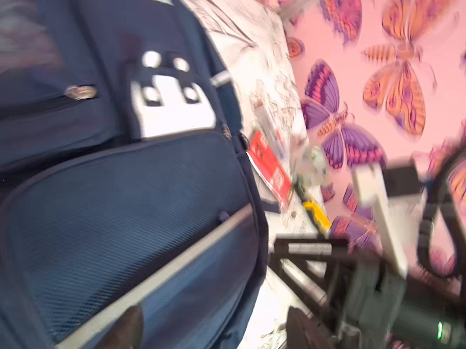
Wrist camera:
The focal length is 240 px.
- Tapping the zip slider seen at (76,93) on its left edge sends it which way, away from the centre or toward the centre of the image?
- Toward the centre.
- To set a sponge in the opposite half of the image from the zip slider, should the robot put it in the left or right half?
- Right.
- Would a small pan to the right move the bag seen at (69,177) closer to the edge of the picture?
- Yes.
